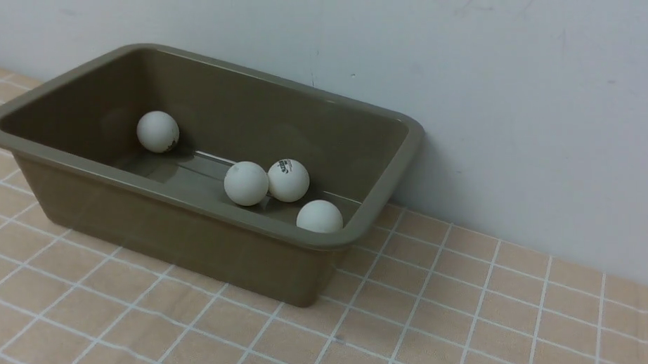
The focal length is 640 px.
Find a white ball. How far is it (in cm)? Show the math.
Position in the image: (158, 127)
Edges: (137, 132), (179, 132)
Span in pixels = 179 - 137 = 42 px
Real span: about 3.9 cm
Distance from the camera = focal length * real span / span in pixels = 640 * 3.9 / 42 = 59.4 cm
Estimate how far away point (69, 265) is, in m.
0.496
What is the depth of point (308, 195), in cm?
61.8
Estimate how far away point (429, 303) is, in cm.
51.9
